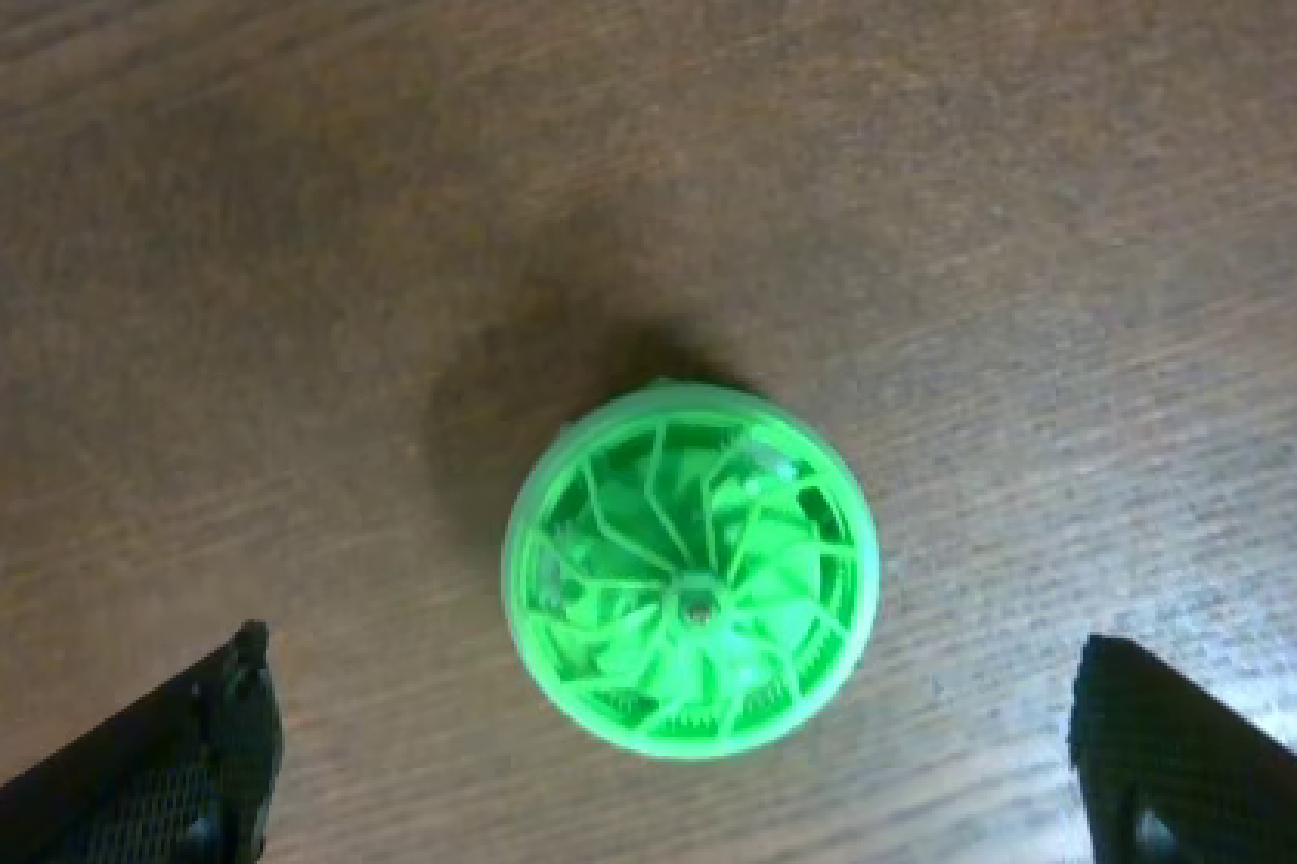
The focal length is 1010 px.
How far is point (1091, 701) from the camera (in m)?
0.091
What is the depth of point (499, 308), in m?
0.158
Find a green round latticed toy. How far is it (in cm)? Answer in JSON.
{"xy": [691, 565], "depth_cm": 13.2}
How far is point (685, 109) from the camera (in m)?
0.156
